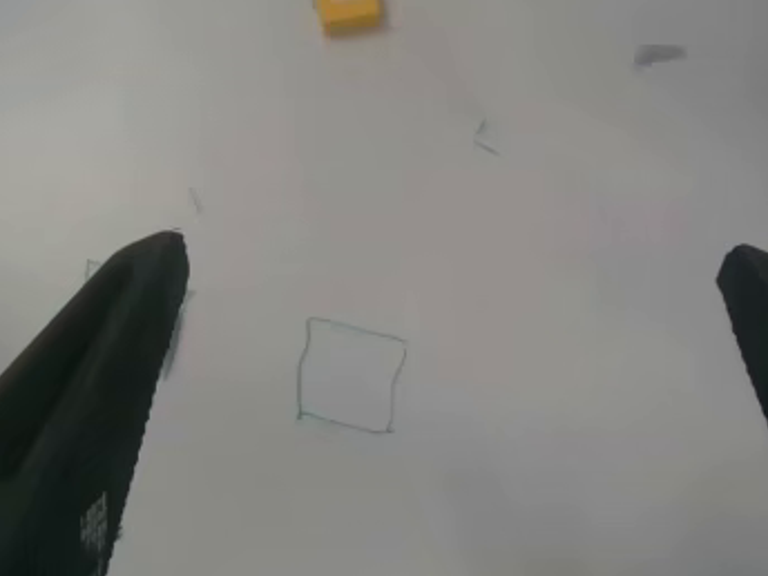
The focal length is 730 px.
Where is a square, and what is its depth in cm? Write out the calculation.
Pixel: (353, 356)
Edge pixels: (340, 422), (358, 329)
Size in the image = √((358 − 340)² + (422 − 329)²) = 95 px
Real size ≈ 4.6 cm
Distance from the camera = focal length × real size / size in the image = 730 × 4.6 / 95 = 35.3 cm
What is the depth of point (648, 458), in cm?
36.6
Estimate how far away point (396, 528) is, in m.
0.353
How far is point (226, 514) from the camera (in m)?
0.347
